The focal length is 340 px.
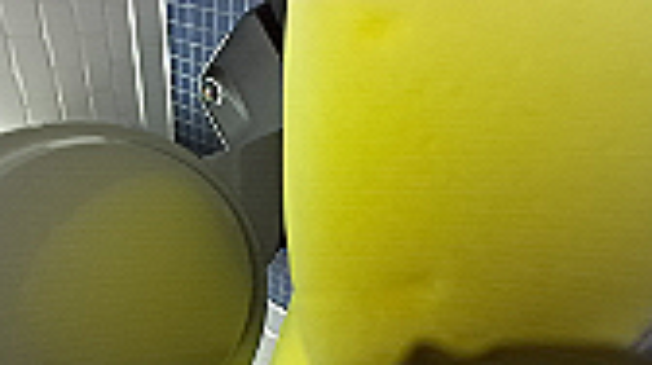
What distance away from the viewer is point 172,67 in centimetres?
110.6

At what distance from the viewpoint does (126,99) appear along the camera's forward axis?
1059 mm

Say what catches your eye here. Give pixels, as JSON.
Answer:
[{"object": "sponge", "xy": [467, 176]}]

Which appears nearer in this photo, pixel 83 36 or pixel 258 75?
pixel 258 75

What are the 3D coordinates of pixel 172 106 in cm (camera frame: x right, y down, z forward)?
(-50.5, -27.6, 118.5)

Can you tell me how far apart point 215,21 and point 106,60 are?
0.344 m

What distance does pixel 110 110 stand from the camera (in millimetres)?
1030

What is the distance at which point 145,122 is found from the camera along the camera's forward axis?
3.703 feet

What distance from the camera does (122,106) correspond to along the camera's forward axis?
3.468 ft

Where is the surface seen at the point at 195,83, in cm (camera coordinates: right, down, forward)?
(-38.3, -32.4, 107.4)

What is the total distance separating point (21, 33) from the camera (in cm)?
81.3

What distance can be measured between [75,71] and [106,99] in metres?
0.107

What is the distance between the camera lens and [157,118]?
1.164m

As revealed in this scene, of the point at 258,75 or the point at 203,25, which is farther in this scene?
the point at 203,25

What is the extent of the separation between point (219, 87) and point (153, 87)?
1.933 ft

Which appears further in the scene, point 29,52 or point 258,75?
point 29,52

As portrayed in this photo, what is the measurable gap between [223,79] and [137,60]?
58.6 centimetres

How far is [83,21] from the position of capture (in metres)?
0.913
